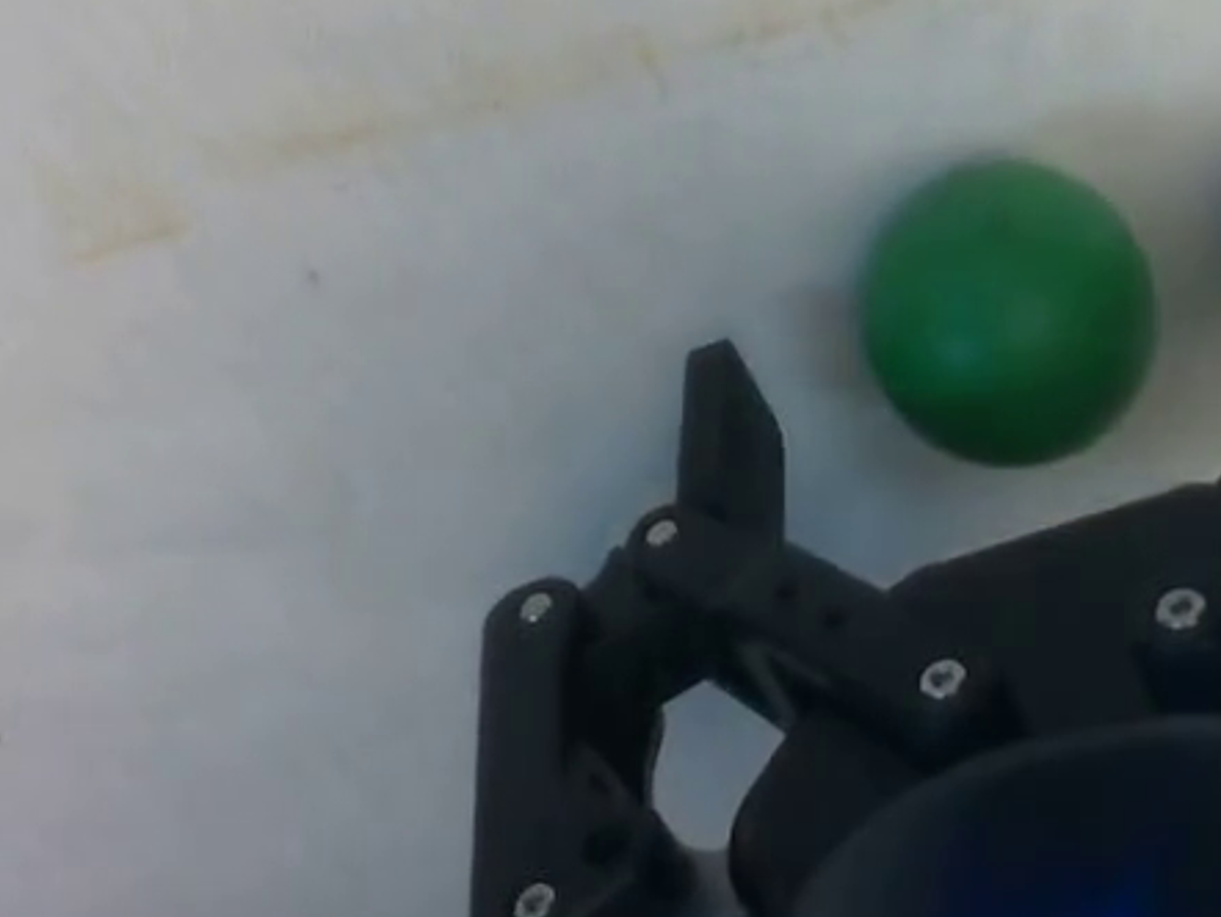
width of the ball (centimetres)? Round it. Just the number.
4
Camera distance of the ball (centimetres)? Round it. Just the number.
22
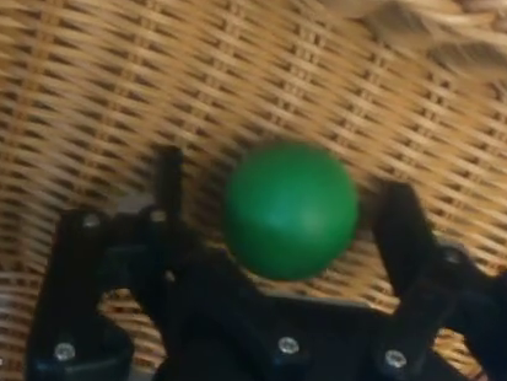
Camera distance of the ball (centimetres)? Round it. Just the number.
22
